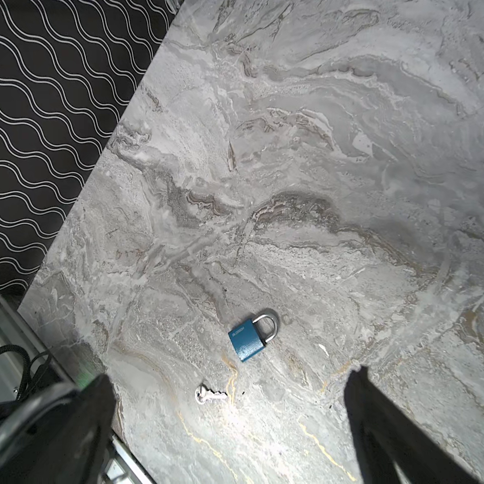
Question: Relative to the gripper's fingertips, what are the x, y and z of the blue padlock? Camera axes x right, y up, z backward; units centimetres.
Answer: (1.9, -6.7, -23.8)

Question: What are the camera-frame x, y, z coordinates of the small metal key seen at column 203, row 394, in centimetres? The axes are x right, y up, z backward.
Answer: (-3.2, -19.0, -34.5)

